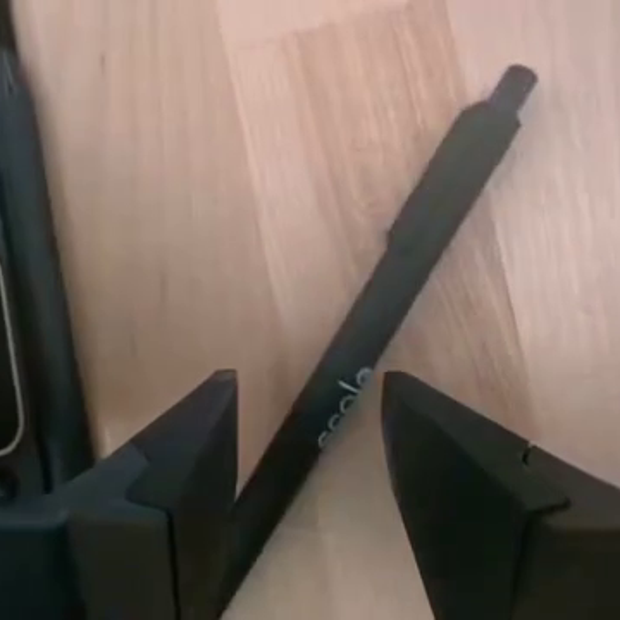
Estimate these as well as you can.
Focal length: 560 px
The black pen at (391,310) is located 0.02 m from the end effector's fingertips.
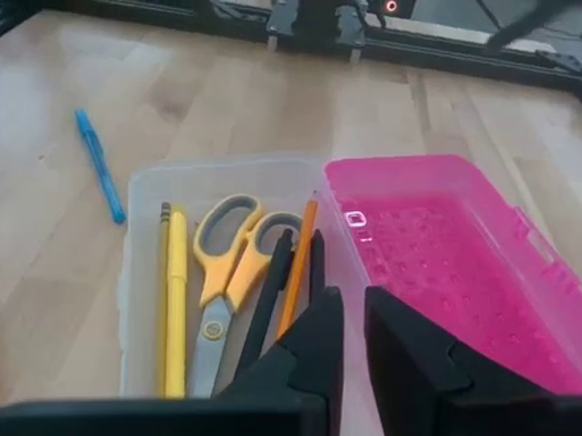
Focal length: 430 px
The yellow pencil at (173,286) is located 0.17 m from the end effector's fingertips.
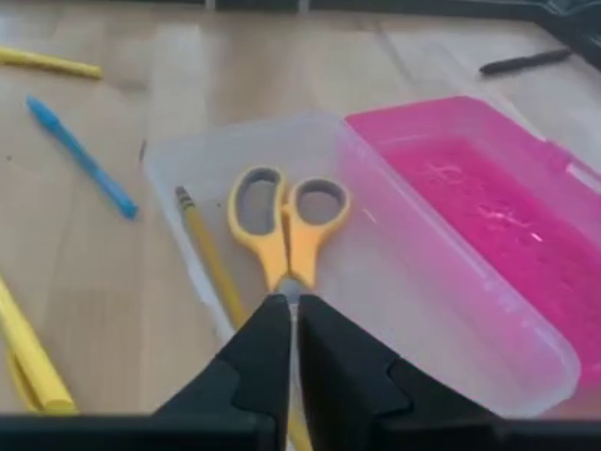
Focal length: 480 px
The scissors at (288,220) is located 0.18 m from the end effector's fingertips.
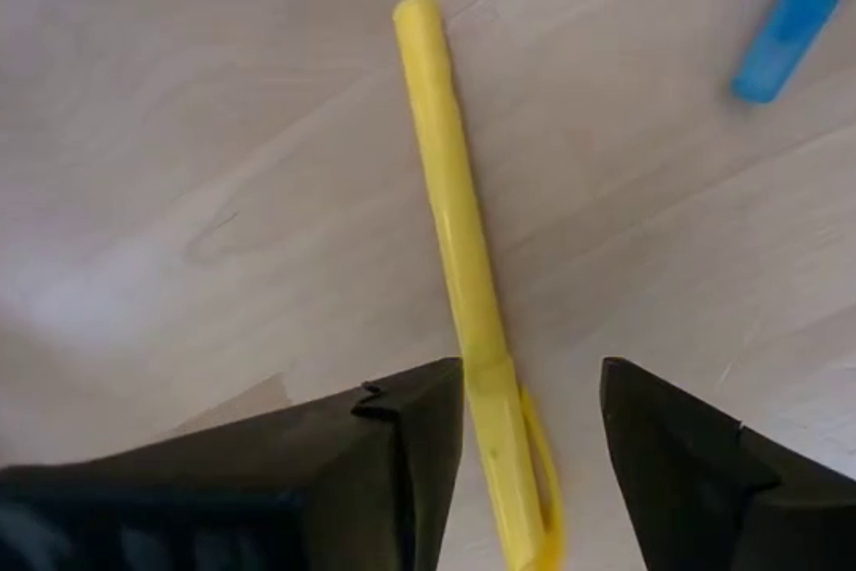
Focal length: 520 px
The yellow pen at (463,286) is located 0.02 m from the end effector's fingertips.
